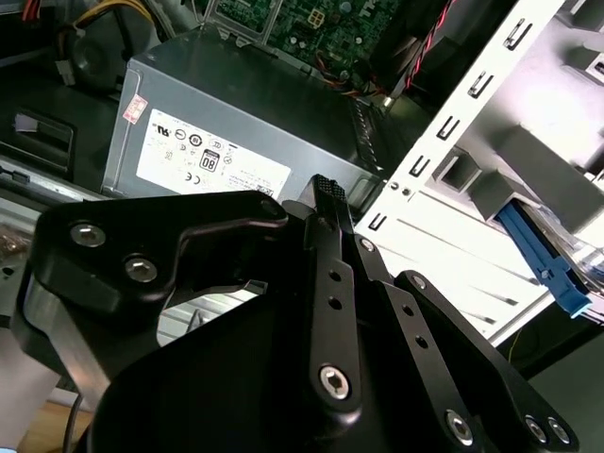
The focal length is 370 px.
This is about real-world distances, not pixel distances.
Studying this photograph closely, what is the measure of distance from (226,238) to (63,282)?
0.134 feet

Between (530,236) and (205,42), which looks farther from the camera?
(530,236)

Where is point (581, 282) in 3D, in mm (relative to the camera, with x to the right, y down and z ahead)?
(195, 40, 257)

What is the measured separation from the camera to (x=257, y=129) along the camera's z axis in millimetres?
192

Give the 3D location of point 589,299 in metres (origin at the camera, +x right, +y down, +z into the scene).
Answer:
(0.191, 0.050, 0.244)

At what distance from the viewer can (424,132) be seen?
17.3 cm

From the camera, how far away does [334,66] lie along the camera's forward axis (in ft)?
0.992

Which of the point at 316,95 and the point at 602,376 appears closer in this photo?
the point at 316,95

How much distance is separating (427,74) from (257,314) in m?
0.147

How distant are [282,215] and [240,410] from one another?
0.213ft

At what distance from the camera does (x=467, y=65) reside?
0.538ft

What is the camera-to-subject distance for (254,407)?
6.3 cm

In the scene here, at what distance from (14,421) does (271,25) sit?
0.435 m

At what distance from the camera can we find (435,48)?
16.7 cm

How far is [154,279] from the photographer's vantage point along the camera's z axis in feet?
0.234

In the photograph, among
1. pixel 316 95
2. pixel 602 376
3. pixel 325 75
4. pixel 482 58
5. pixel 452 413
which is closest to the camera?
pixel 452 413

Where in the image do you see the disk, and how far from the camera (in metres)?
(543, 250), 0.292 metres

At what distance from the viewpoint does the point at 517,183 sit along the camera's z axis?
0.356 m
